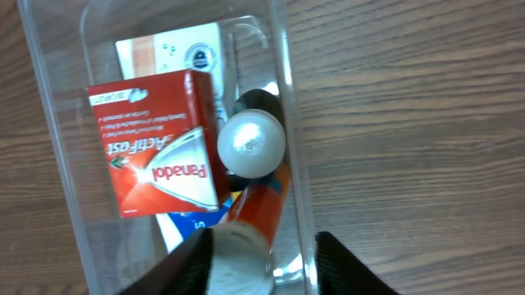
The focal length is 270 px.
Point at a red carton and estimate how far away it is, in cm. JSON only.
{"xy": [153, 111], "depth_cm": 15.8}
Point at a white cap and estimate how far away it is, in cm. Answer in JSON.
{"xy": [252, 138], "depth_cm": 11.2}
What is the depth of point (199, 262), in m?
0.079
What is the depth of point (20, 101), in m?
0.251
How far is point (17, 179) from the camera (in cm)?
26.4
